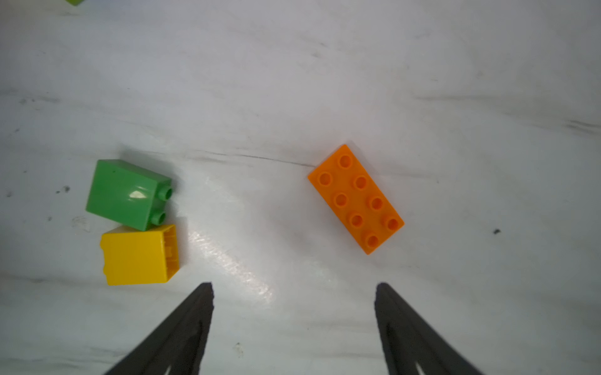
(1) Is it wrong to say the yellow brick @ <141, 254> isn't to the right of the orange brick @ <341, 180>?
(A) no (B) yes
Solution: (A) no
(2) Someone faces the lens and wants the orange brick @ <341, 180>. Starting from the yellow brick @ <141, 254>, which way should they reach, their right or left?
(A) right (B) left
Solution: (B) left
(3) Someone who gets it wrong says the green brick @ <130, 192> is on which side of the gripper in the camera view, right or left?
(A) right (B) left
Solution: (A) right
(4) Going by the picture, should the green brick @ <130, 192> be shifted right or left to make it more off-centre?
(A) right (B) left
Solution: (B) left
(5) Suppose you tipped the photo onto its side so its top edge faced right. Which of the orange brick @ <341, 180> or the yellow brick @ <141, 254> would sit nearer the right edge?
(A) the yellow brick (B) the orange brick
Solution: (B) the orange brick
